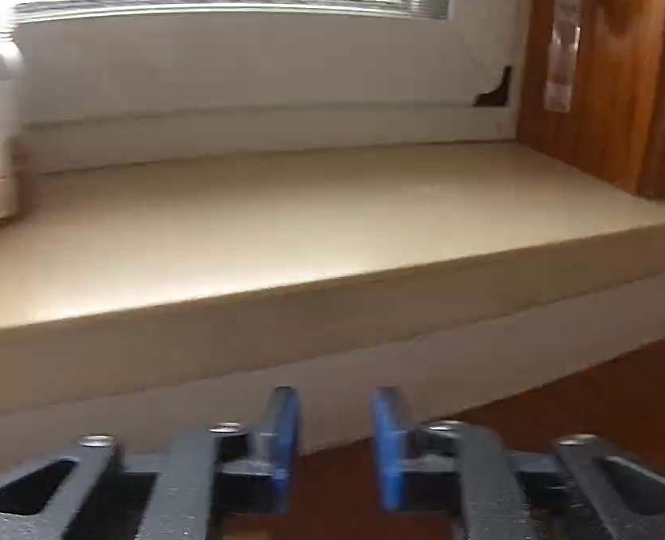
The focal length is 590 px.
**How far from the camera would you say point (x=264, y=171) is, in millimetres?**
It's 265 millimetres away.

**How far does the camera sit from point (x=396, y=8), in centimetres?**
30.7 centimetres, roughly.

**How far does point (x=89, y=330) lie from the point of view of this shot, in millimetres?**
Roughly 152 millimetres.

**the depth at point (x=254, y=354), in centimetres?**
Around 17.8 centimetres.

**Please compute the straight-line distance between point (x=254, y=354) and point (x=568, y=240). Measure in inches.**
It's about 5.0 inches.

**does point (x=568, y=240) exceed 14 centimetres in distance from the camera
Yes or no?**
Yes

